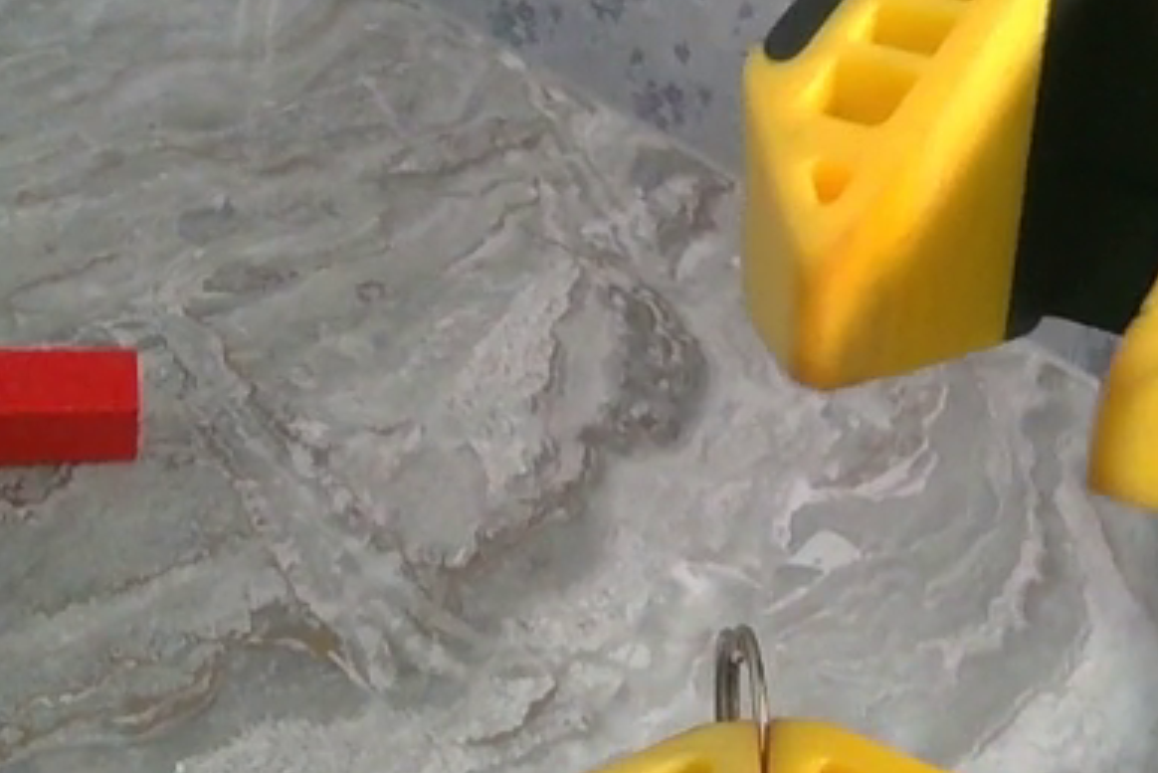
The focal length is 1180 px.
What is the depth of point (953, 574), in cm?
53.5
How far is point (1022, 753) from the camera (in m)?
0.477
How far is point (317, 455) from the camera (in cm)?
45.6
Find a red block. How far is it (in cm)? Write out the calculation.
Pixel: (16, 404)
Edge pixels: (37, 350), (37, 464)
Size in pixels = 464 − 350 = 114 px
True size ≈ 3.9 cm
Distance = focal length × true size ÷ size in pixels = 1180 × 3.9 ÷ 114 = 40.4 cm
